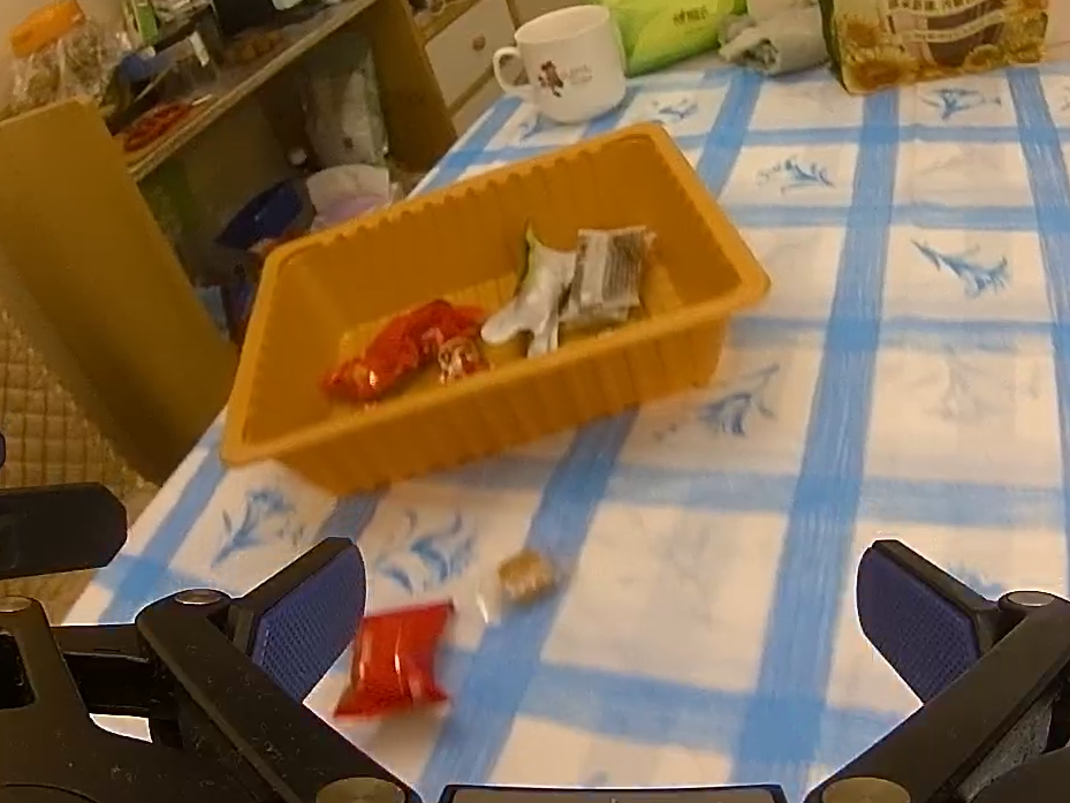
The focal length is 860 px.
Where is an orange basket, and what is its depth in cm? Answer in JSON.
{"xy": [341, 282], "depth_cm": 55.0}
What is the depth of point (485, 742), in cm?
31.4
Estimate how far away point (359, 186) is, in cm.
127.0
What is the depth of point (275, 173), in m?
1.498
